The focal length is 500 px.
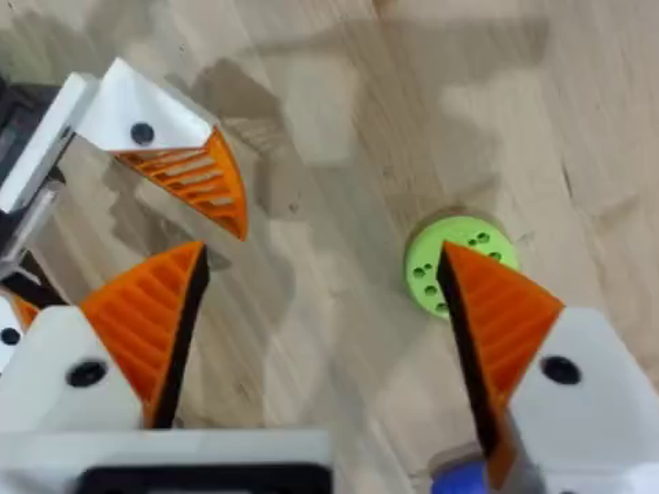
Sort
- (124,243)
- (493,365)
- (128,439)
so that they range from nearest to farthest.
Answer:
(128,439), (493,365), (124,243)

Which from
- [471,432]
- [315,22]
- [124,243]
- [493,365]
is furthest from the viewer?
[471,432]

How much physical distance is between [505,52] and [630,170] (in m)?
0.137

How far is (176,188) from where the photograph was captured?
24.6cm

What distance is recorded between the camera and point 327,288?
0.450 metres

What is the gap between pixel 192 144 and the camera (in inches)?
9.17

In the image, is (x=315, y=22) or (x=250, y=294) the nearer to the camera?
(x=315, y=22)

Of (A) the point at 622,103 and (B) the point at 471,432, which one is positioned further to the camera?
(B) the point at 471,432

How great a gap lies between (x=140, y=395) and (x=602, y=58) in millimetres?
391

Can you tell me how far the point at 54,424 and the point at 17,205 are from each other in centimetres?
16.2

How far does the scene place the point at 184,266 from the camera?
0.527ft

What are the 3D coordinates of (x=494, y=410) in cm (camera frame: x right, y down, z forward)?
(3.6, 3.6, 11.3)

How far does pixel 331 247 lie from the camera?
1.425ft

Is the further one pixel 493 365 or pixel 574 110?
pixel 574 110

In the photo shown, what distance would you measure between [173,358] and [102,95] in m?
0.149

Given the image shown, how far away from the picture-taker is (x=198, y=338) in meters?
0.476

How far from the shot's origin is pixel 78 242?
0.445 metres

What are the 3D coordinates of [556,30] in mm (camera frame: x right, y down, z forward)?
(162, -155, 364)

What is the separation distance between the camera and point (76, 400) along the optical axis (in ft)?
0.352

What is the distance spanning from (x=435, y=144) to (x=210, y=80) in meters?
0.183

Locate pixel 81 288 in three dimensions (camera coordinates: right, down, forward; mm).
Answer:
(-233, 39, 464)

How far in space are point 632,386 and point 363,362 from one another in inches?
14.77

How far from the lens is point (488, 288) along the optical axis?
0.493 feet
